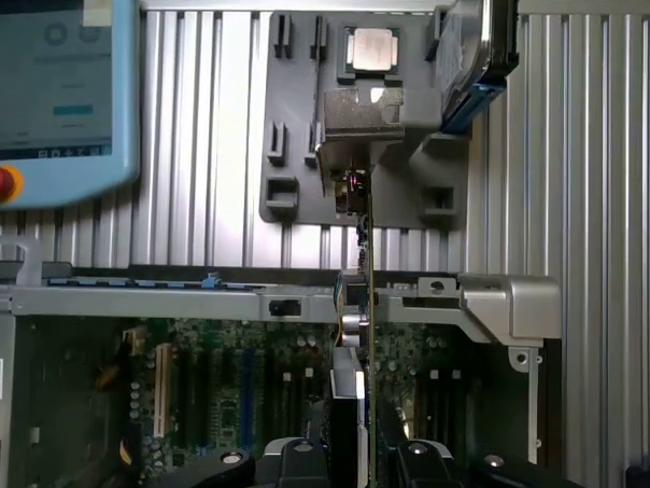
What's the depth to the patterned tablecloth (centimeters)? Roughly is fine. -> not in frame
is the surface at <73, 289> further away than 40 cm from cam
Yes or no? -> no
Check: the surface at <610, 220> nearer than 93 cm to camera? Yes or no? -> yes
